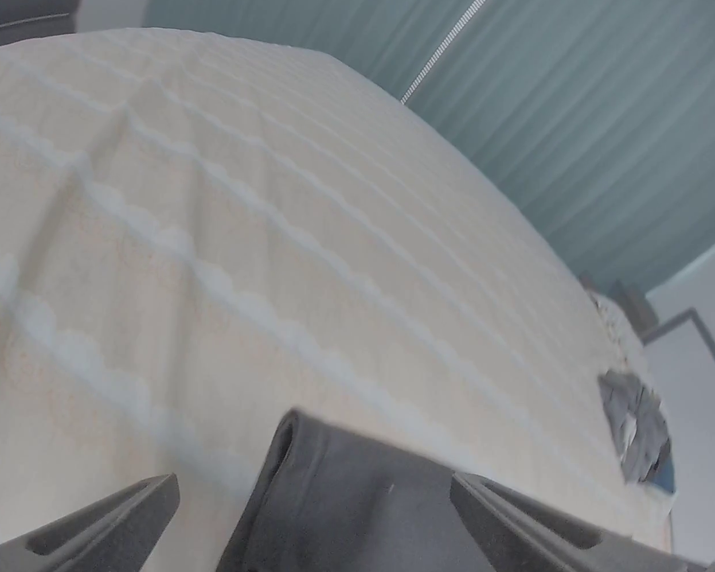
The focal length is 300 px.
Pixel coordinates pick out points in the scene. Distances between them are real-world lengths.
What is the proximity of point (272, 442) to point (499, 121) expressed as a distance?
1.577m

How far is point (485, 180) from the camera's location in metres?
1.014

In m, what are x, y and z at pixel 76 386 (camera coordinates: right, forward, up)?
(-0.110, 0.081, -0.036)

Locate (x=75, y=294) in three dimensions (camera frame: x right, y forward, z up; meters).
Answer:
(-0.127, 0.100, 0.002)

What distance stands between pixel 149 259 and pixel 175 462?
10.3 cm

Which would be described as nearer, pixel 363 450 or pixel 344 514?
pixel 344 514

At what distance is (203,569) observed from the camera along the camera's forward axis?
0.070 m

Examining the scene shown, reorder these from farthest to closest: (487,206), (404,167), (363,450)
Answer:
1. (487,206)
2. (404,167)
3. (363,450)

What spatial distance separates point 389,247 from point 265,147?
15.2 centimetres

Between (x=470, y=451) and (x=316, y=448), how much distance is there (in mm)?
133

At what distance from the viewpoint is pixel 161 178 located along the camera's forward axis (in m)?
0.170

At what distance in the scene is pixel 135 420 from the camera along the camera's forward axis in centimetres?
8.9

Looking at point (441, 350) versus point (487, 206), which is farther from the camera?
point (487, 206)

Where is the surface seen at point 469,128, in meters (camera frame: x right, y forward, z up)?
(0.530, 1.313, 0.739)

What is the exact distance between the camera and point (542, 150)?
127.1 centimetres

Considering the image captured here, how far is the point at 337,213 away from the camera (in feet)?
0.878

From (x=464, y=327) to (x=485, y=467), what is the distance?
0.431 feet

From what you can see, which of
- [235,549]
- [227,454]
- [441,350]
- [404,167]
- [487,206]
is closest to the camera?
[235,549]

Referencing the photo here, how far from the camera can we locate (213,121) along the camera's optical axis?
0.250 meters

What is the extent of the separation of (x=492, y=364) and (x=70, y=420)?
1.063 ft

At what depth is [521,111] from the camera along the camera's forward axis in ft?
3.971

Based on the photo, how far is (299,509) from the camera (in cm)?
10.2
